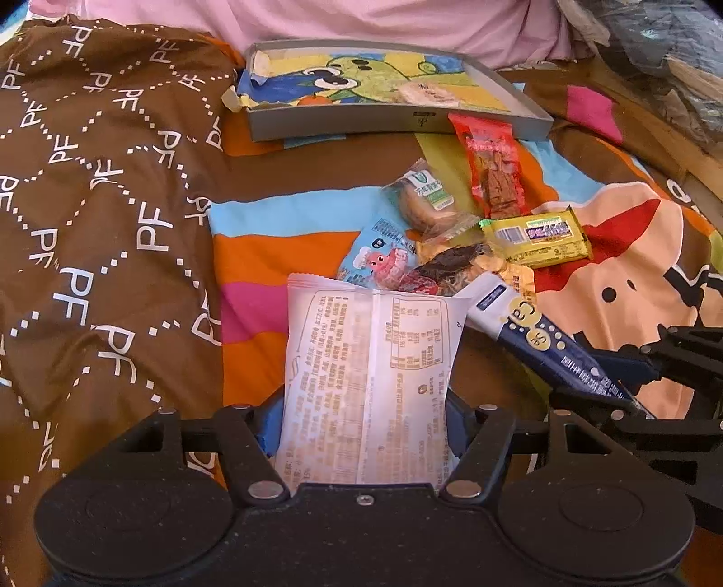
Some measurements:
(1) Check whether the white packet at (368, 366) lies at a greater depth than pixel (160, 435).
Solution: Yes.
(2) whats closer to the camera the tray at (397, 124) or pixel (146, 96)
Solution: Pixel (146, 96), by the look of it.
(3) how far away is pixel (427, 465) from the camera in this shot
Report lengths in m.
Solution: Its depth is about 0.120 m.
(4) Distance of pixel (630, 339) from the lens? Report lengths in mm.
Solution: About 207 mm from the camera.
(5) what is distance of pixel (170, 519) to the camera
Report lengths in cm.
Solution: Somewhere near 4.6 cm.
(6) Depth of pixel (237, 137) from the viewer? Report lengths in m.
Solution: I'd say 0.280 m.
